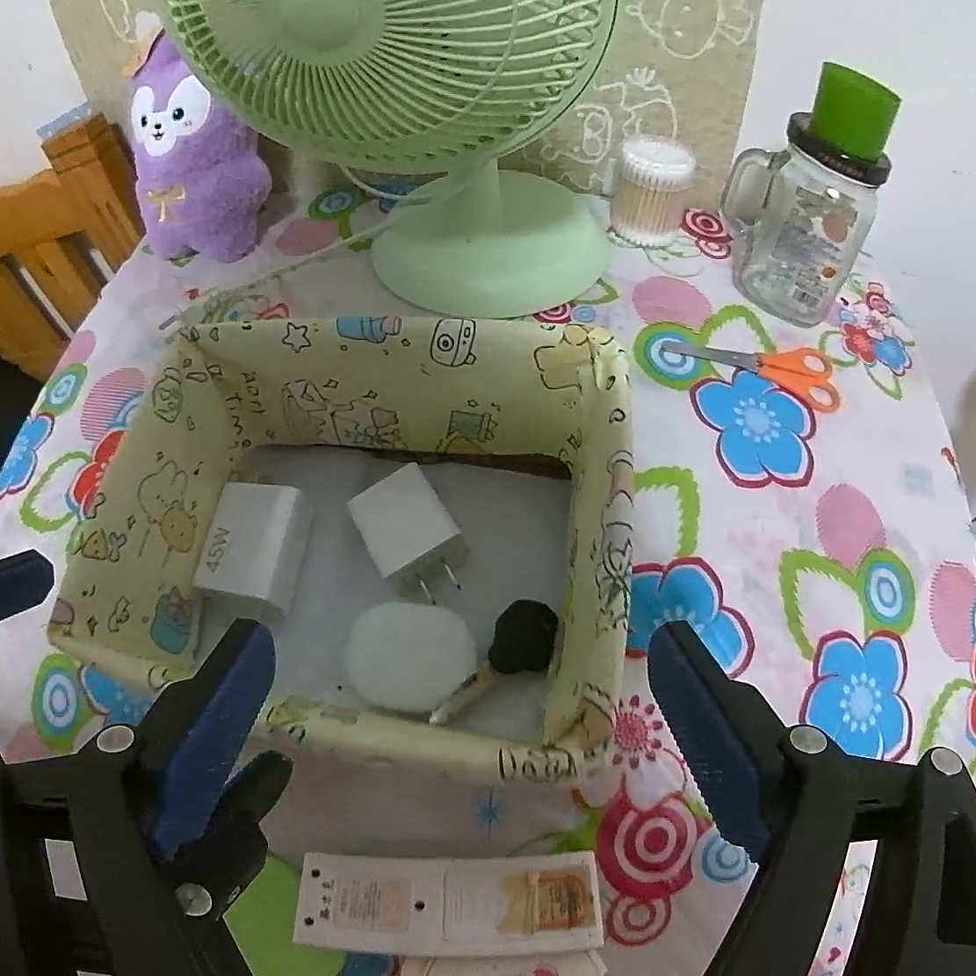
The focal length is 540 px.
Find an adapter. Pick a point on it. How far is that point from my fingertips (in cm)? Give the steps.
Where the fingertips would meet: at (464, 631), depth ≈ 12.9 cm
Adapter: at (408, 532), depth ≈ 23.1 cm
Ahead = object depth − fingertip depth = 23.1 − 12.9 = 10.2 cm
Right of the fingertips ≈ -2.3 cm
Down from the fingertips ≈ -1.5 cm
Total distance = √(ahead² + right² + down²) = √(10.2² + (-2.3)² + (-1.5)²) = 10.6 cm
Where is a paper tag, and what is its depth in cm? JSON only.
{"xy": [447, 901], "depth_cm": 16.2}
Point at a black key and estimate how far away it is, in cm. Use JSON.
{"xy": [522, 642], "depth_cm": 21.7}
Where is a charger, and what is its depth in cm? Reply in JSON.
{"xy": [254, 554], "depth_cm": 23.0}
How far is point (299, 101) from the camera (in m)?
0.189
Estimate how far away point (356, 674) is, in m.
0.208
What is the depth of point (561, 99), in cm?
18.9
